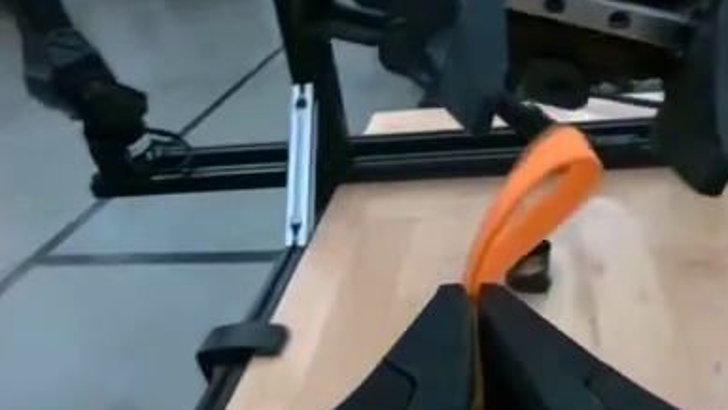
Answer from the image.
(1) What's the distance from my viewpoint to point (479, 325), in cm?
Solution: 8.9 centimetres
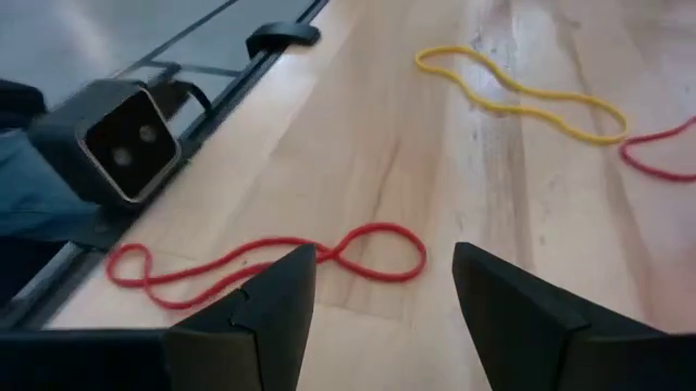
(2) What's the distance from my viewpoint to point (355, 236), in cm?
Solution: 16.2 centimetres
